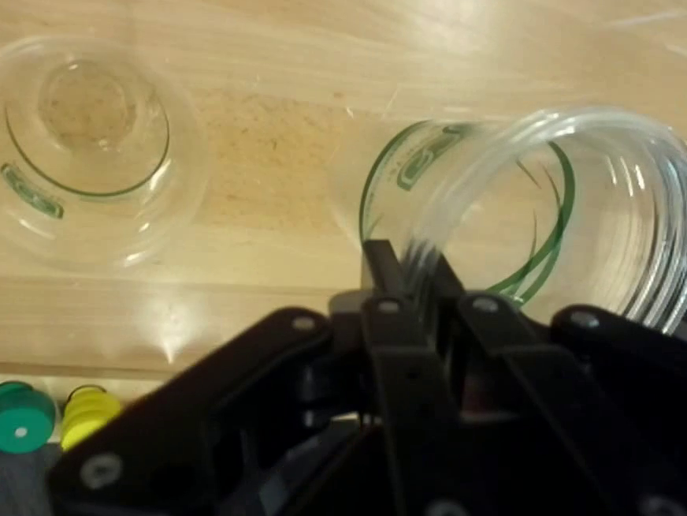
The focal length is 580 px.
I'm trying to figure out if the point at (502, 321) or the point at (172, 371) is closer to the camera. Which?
point at (502, 321)
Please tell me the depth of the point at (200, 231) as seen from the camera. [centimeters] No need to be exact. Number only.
35
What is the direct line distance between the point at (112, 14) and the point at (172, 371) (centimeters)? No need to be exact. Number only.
23
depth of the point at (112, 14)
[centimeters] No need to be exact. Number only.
28
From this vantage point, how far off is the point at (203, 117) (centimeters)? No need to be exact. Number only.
33
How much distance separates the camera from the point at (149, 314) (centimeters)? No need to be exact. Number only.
37
